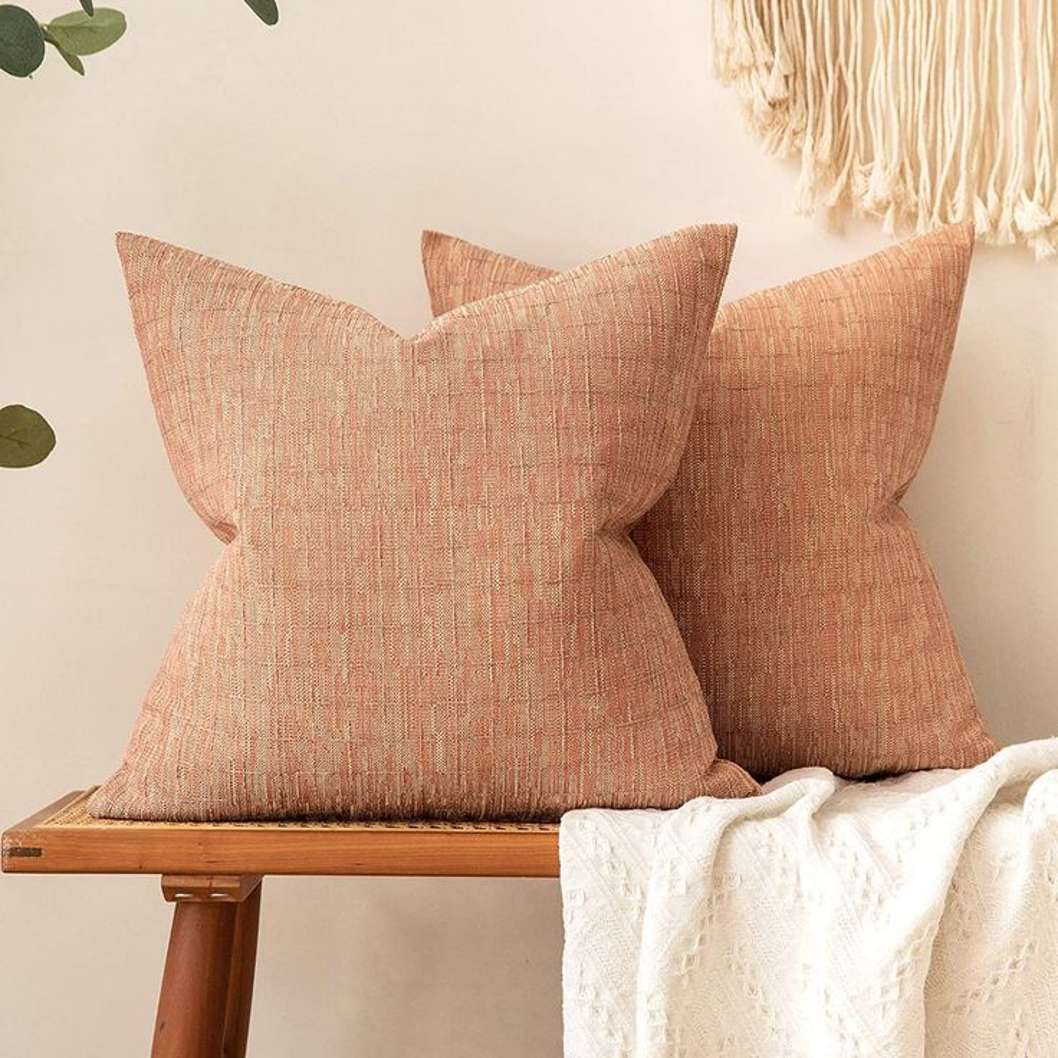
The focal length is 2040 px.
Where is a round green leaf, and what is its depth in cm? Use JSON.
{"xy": [86, 30], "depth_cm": 147.7}
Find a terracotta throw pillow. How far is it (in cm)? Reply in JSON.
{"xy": [424, 548], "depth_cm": 138.6}
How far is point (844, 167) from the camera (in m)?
1.787
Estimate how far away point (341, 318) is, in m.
1.450
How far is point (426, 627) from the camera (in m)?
1.379
